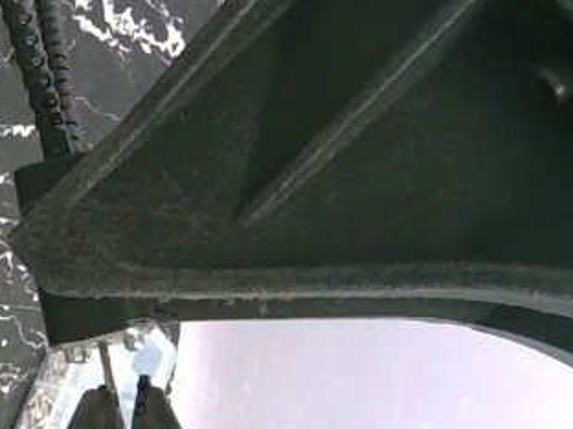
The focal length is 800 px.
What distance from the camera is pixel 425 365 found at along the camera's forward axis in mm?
774

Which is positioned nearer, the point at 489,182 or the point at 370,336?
the point at 489,182

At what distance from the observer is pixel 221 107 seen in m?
0.12

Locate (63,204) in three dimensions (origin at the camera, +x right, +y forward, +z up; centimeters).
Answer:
(-3.5, 12.1, 0.2)

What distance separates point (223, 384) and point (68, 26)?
16.07 inches

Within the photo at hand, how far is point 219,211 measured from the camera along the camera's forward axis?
12.0cm

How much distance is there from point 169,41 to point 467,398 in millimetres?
435

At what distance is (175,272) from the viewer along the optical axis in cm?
11.9

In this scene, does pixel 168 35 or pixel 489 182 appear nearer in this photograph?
pixel 489 182

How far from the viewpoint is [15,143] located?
1.870 feet

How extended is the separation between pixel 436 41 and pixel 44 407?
0.55 metres

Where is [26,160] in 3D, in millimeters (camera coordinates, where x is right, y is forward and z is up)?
(-196, 583, 42)

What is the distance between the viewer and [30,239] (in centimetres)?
12.1

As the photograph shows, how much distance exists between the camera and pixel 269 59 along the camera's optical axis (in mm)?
123

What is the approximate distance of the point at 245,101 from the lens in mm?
122

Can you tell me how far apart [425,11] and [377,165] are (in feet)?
0.07

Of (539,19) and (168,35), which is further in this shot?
(168,35)

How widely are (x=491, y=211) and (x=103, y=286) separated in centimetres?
5.7

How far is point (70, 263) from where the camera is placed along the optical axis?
0.12m

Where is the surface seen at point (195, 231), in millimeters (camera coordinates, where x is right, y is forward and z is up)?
(-14, 120, -3)

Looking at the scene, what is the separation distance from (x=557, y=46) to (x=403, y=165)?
24mm
